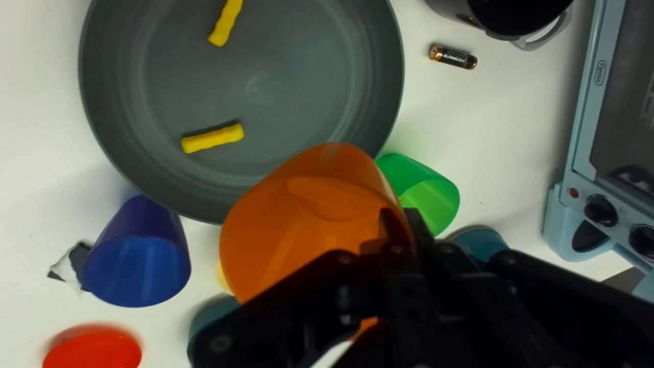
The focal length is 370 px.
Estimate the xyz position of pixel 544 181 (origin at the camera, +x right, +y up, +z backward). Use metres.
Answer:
(0.296, 0.005, -0.516)

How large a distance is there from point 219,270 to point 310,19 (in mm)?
267

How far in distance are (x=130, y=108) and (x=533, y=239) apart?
57.5 centimetres

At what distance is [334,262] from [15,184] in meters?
0.329

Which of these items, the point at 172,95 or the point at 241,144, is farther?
the point at 241,144

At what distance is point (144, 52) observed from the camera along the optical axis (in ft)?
0.925

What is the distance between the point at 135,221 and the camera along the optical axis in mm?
301

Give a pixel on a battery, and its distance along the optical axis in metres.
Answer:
(452,55), 0.362 metres

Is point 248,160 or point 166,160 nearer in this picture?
point 166,160

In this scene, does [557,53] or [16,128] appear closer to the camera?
[16,128]

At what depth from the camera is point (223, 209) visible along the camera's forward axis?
1.172ft

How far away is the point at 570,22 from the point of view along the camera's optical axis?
39.2cm

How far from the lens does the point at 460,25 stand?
35.8cm

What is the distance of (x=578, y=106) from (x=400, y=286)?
1.438 ft

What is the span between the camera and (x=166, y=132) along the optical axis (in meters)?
0.318

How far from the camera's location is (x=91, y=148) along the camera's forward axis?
31.6 centimetres

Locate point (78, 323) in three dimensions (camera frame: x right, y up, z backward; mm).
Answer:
(-271, -149, -406)

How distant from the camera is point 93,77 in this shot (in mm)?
263

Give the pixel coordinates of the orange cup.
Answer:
(301, 220)
